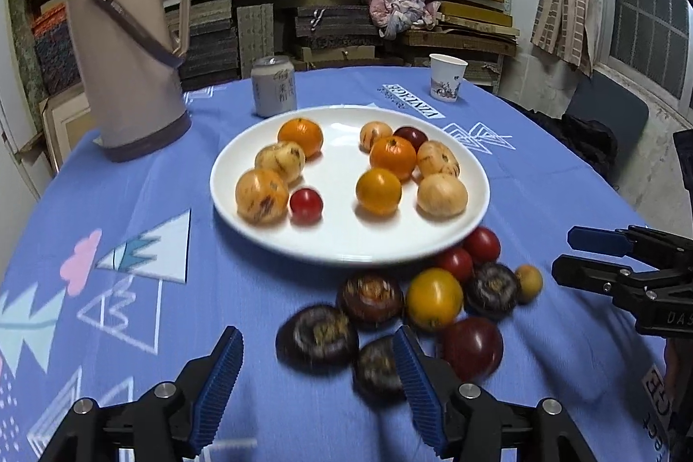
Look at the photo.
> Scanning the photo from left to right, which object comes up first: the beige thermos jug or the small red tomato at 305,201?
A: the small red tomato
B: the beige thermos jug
B: the beige thermos jug
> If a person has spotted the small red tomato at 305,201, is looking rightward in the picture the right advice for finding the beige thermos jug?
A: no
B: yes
A: no
